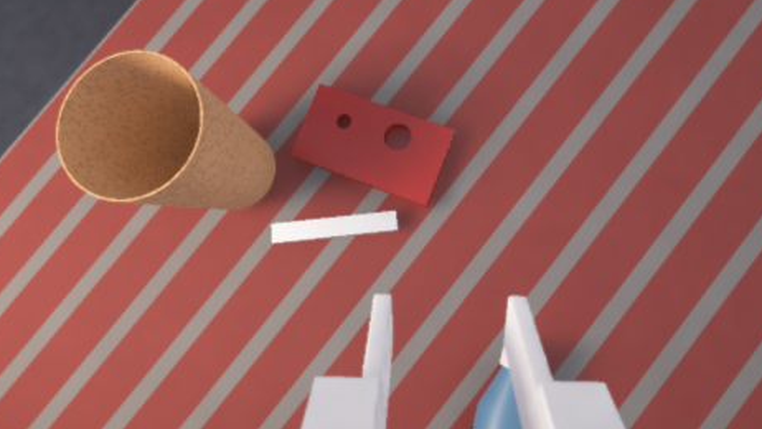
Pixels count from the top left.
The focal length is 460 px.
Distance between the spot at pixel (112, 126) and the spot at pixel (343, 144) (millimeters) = 172
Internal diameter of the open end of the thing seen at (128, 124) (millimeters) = 94
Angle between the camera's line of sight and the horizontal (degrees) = 79
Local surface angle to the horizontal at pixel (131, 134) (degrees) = 86
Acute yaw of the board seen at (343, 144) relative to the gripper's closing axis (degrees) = 20
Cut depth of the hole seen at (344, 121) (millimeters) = 13
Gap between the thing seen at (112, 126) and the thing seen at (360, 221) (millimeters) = 28
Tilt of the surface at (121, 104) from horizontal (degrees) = 86
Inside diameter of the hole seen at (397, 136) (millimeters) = 24
